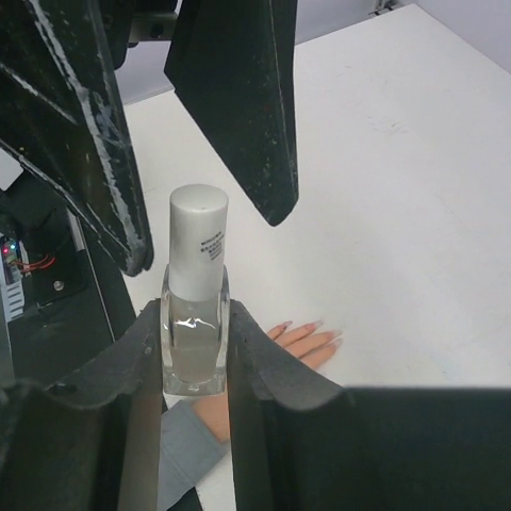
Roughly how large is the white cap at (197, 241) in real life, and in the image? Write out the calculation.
Physical size ≈ 3.2 cm
Edge pixels: (196, 300), (199, 184)
Size in the image = √((199 − 196)² + (300 − 184)²) = 116 px
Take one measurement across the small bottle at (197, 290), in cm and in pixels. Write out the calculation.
Physical size ≈ 2.0 cm
Edge pixels: (162, 290), (228, 290)
Size in the image = 228 − 162 = 66 px
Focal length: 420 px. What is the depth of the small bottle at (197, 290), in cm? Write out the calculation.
Distance from the camera = focal length × physical size ÷ size in the image = 420 × 2.0 ÷ 66 = 12.7 cm
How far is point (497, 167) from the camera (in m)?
0.59
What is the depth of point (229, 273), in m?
0.56
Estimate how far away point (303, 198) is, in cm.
60.2
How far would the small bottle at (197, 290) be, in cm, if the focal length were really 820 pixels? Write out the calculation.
Distance from the camera = focal length × physical size ÷ size in the image = 820 × 2.0 ÷ 66 = 24.8 cm
